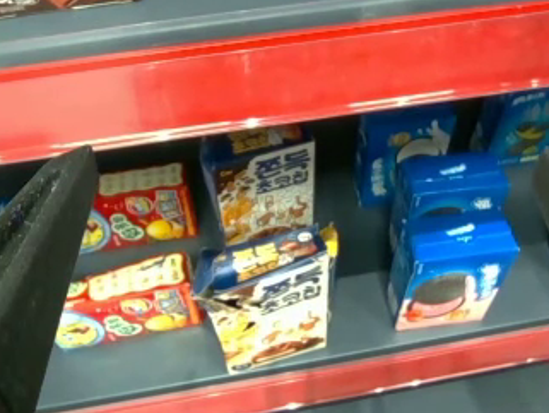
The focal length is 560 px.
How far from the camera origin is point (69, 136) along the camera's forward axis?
237 millimetres

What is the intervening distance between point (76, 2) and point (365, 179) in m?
0.429

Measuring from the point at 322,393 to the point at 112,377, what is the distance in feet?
0.671

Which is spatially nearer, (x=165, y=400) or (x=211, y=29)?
(x=211, y=29)

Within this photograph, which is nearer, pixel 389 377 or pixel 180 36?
pixel 180 36

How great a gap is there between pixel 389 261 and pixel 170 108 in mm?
412

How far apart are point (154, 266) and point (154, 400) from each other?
0.127 metres

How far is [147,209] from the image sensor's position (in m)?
0.587

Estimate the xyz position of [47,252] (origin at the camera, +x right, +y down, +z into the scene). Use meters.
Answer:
(-0.040, 0.008, 0.099)

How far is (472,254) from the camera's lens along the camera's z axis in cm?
46.6

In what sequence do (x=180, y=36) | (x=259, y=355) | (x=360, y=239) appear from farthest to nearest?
(x=360, y=239)
(x=259, y=355)
(x=180, y=36)

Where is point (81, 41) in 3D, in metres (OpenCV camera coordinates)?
(-0.079, -0.067, 0.225)

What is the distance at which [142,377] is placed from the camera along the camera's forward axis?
53.1cm

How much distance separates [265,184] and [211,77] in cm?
31.2

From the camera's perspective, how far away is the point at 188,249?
61.8 cm

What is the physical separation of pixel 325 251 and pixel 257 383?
0.174 metres

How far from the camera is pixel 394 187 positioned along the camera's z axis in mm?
616

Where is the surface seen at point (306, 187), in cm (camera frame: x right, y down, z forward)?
(3.3, -1.9, 56.7)

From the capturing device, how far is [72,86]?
22.4 cm

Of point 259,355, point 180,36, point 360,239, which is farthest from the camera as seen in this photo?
point 360,239

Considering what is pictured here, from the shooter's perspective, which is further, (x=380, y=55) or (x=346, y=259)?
(x=346, y=259)

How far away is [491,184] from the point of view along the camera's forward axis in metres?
0.523

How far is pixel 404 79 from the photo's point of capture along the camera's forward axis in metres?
0.247
